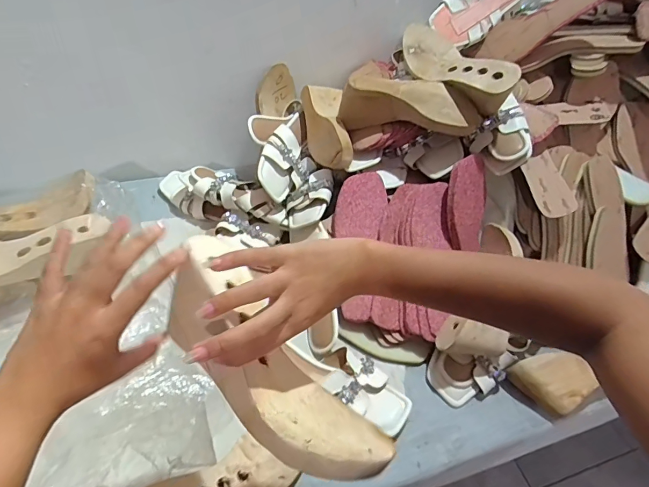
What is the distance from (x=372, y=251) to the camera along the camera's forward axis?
33.9 centimetres

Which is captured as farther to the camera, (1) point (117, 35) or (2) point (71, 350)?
(1) point (117, 35)

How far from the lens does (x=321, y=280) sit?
0.323 metres

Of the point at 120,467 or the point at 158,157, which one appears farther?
the point at 158,157

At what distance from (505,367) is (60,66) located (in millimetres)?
881

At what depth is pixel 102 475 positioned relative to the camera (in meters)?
0.501

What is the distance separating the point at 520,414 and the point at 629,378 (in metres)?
0.386

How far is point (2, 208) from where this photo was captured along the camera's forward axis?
64.1 cm

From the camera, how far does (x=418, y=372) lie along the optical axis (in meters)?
0.638

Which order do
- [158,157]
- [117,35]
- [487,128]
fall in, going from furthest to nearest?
[158,157], [117,35], [487,128]

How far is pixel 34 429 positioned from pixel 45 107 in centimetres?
66.5

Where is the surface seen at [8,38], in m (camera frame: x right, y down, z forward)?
(-0.504, -0.327, 0.670)

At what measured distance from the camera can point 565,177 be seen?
26.24 inches

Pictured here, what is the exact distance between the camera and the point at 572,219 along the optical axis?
66.3cm

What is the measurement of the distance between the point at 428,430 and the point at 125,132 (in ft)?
2.481

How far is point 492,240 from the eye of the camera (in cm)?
66.2

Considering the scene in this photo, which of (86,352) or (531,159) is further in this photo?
(531,159)

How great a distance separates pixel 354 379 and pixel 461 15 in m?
0.628

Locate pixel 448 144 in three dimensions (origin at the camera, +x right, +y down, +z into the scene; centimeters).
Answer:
(20.6, -16.4, 69.8)

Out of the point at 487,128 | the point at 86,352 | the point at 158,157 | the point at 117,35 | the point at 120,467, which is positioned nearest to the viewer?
the point at 86,352

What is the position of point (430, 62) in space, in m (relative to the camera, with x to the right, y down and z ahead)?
(0.178, -0.304, 0.704)

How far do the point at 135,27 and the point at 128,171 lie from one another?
0.269 metres

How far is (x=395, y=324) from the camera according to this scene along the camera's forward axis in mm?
643
